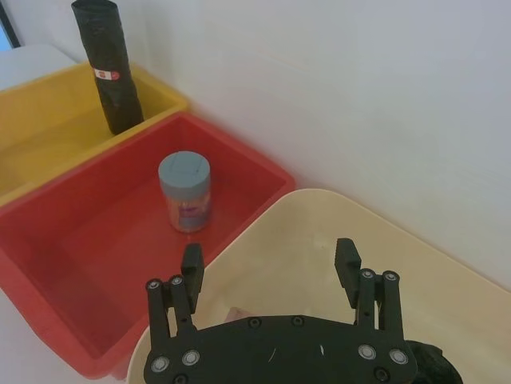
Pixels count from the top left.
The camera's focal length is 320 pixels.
[request] Set the gripper width for the grey-lidded jar: how wide is it in metres? No need to be exact. Leave out the unit.
[reply] 0.04
[request] length the grey-lidded jar please
Use metres. No need to be exact. Leave out the unit.
[reply] 0.09
[request] Estimate how far from the lens the grey-lidded jar is. Use metres. No need to be exact. Leave out the unit.
[reply] 0.30
[request] I need the actual distance from the grey-lidded jar near (x=184, y=171) to the garbage bag near (x=98, y=19), not the on-screen one. Use metres. No need to be exact. Leave out the unit.
[reply] 0.19
[request] In this picture, how far from the camera is the garbage bag near (x=98, y=19) in metres? No need to be exact. Leave out the unit.
[reply] 0.32
